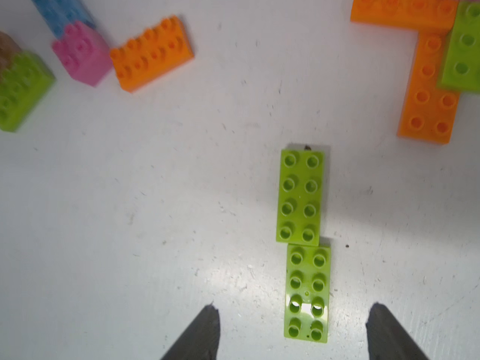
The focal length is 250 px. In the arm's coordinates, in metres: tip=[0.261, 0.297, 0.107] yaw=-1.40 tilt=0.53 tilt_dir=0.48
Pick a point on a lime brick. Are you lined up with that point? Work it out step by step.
Lime brick: at (307, 259)
Where the gripper would land: (296, 249)
Gap right in the image ≈ 0.007 m
Gap up in the image ≈ -0.006 m
Image right, in the arm's axes = (cos(yaw), sin(yaw)) = (cos(-1.40), sin(-1.40)) = (0.170, -0.985)
Image up, in the arm's axes = (-sin(yaw), cos(yaw)) = (0.985, 0.170)
Move = gap right × image right + gap up × image up = 0.007 × (0.170, -0.985) + (-0.006) × (0.985, 0.170) = (-0.005, -0.008) m
Target = tip + move = (0.261, 0.297) + (-0.005, -0.008) = (0.256, 0.289) m
Length of the move = √((-0.005)² + (-0.008)²) = 0.009 m
Lined up (within 0.02 m)? 0.009 < 0.02, so yes
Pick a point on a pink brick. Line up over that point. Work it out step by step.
Pink brick: at (80, 48)
Where the gripper would land: (296, 249)
Gap right in the image ≈ -0.170 m
Gap up in the image ≈ 0.140 m
Image right, in the arm's axes = (cos(yaw), sin(yaw)) = (cos(-1.40), sin(-1.40)) = (0.170, -0.985)
Image up, in the arm's axes = (-sin(yaw), cos(yaw)) = (0.985, 0.170)
Move = gap right × image right + gap up × image up = -0.170 × (0.170, -0.985) + 0.140 × (0.985, 0.170) = (0.109, 0.191) m
Target = tip + move = (0.261, 0.297) + (0.109, 0.191) = (0.370, 0.488) m
Length of the move = √(0.109² + 0.191²) = 0.220 m
Lined up before moving (within 0.02 m)? 0.220 ≥ 0.02, so no
